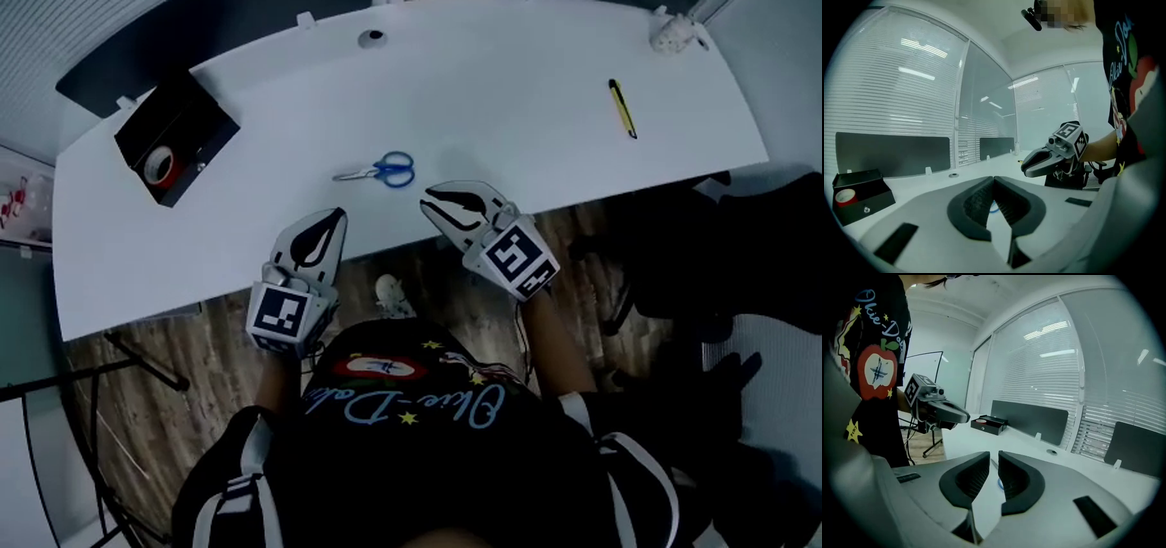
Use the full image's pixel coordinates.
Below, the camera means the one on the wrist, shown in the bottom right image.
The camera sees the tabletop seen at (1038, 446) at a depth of 44.8 centimetres.
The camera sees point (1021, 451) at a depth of 38.1 centimetres.
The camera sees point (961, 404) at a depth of 204.5 centimetres.
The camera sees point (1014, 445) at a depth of 44.3 centimetres.
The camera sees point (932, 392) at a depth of 18.8 centimetres.
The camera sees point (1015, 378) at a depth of 79.8 centimetres.
